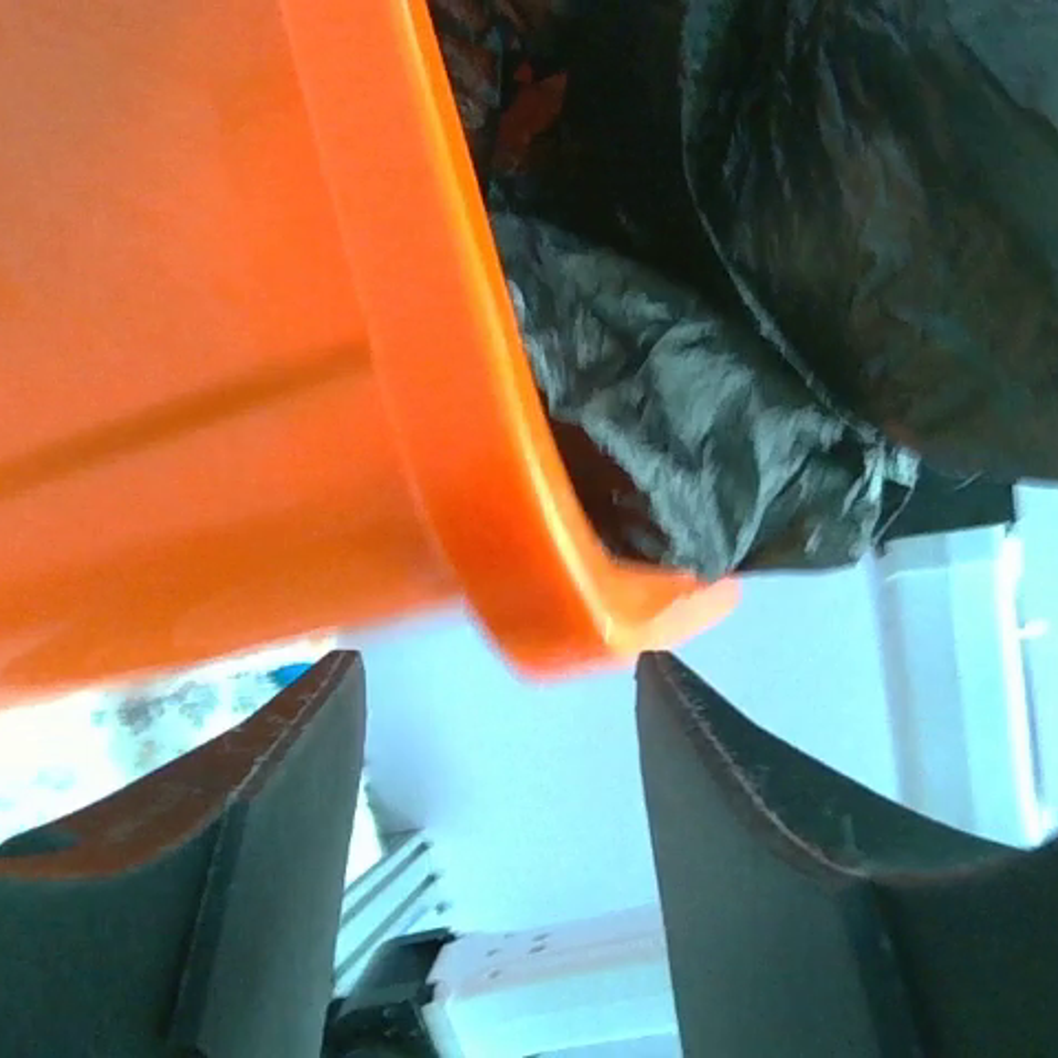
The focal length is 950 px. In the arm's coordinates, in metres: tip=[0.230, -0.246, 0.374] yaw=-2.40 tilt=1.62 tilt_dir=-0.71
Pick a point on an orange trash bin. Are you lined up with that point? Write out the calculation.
Orange trash bin: pixel (62, 413)
Spot straight below the gripper: (504, 658)
Offset right in the image ~ -0.045 m
Offset up in the image ~ 0.049 m
Image right, in the arm's axes = (cos(yaw), sin(yaw)) = (cos(-2.40), sin(-2.40)) = (-0.737, -0.675)
Image up, in the arm's axes = (-sin(yaw), cos(yaw)) = (0.675, -0.737)
Move = offset right * image right + offset up * image up = -0.045 * (-0.737, -0.675) + 0.049 * (0.675, -0.737) = (0.066, -0.006) m
Target = tip + move = (0.230, -0.246) + (0.066, -0.006) = (0.296, -0.252) m
Distance to move = sqrt(0.066**2 + (-0.006)**2) = 0.066 m
Lined up (within 0.02 m)? 0.066 >= 0.02, so no
